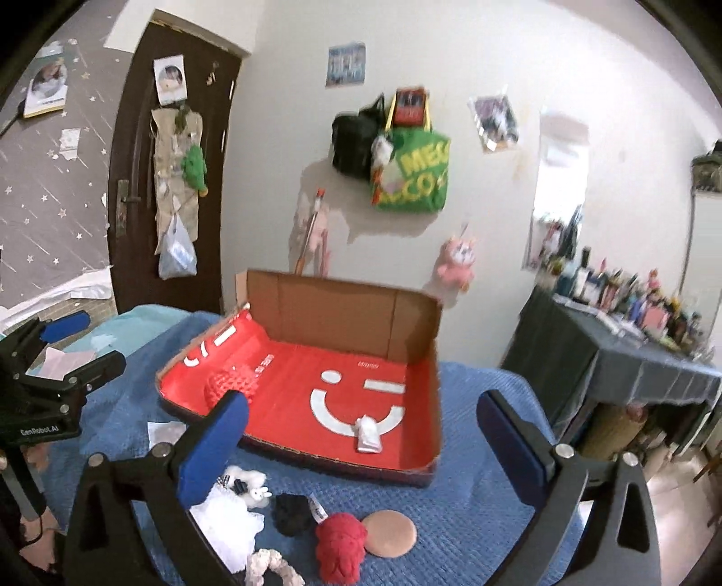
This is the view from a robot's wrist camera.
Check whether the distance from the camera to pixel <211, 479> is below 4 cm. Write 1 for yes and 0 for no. 0
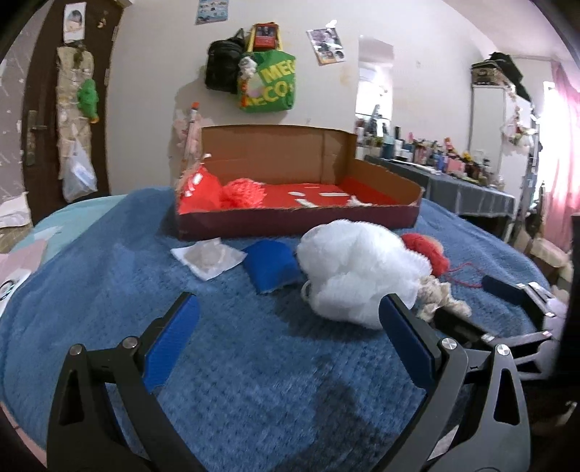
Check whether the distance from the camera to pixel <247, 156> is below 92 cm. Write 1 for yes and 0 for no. 1
